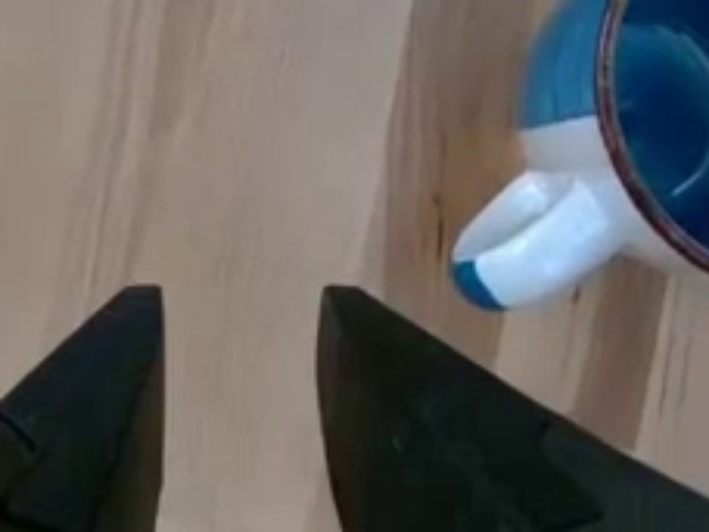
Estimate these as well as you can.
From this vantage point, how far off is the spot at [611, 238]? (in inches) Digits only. 8.9
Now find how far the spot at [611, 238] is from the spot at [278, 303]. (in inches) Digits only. 4.3
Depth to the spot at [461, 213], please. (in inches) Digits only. 12.1
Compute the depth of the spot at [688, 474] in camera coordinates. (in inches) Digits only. 12.6
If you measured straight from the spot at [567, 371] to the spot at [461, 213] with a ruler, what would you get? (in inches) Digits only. 2.2
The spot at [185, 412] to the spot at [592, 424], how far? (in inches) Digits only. 4.7
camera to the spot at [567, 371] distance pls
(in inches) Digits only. 12.4
